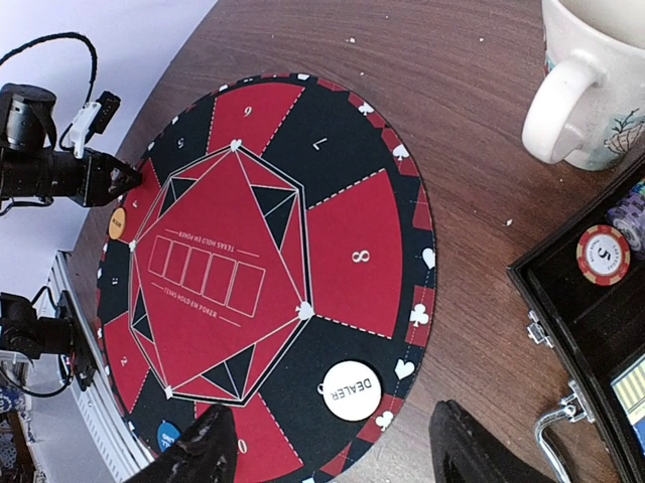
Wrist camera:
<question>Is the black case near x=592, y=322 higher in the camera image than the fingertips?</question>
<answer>Yes.</answer>
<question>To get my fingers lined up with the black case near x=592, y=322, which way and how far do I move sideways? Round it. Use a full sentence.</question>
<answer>The lateral move that lines the hand up with the black case near x=592, y=322 is 16cm right.</answer>
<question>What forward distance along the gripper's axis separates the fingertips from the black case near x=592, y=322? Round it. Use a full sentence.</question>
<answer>Depth-wise, along the approach, the black case near x=592, y=322 lies in front of the fingers by 7cm.</answer>
